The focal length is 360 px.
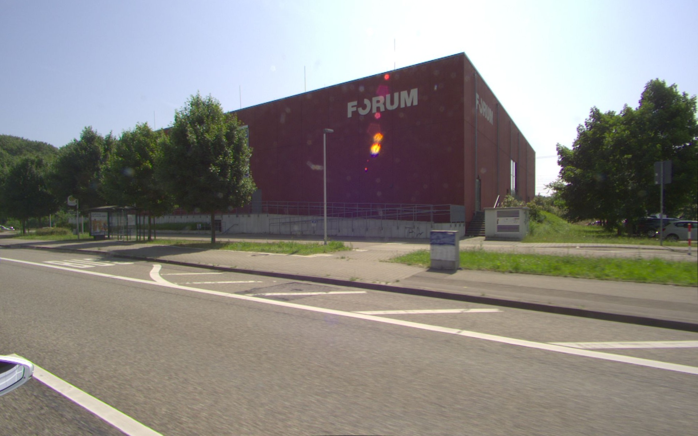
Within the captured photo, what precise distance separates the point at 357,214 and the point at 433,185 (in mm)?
5970

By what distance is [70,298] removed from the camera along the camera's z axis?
24.7 ft

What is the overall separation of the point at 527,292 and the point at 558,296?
1.90ft

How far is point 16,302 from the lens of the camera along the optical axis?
7106 mm

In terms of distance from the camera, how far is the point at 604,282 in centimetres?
834

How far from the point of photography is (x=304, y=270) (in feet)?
36.2

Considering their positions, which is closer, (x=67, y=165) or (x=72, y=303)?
(x=72, y=303)

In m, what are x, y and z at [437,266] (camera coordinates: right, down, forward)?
(2.63, 1.18, 10.60)

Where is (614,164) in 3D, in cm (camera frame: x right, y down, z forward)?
(1623, -357, 2188)

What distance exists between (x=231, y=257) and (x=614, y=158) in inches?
894

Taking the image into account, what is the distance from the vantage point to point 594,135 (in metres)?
23.1

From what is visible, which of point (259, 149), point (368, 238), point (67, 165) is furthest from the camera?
point (259, 149)

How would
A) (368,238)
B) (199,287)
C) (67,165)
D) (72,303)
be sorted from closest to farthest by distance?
(72,303)
(199,287)
(368,238)
(67,165)

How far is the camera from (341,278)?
966 cm

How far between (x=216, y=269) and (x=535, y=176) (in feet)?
198

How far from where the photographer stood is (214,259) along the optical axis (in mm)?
14224

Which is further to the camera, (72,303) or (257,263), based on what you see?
(257,263)

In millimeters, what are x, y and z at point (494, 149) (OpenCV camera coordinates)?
(13350, -6607, 32741)

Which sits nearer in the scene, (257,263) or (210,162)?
(257,263)

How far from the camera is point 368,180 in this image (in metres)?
28.4

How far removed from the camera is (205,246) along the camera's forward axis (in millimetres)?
19341

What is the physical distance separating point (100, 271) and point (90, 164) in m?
20.7

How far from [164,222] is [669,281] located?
145 feet
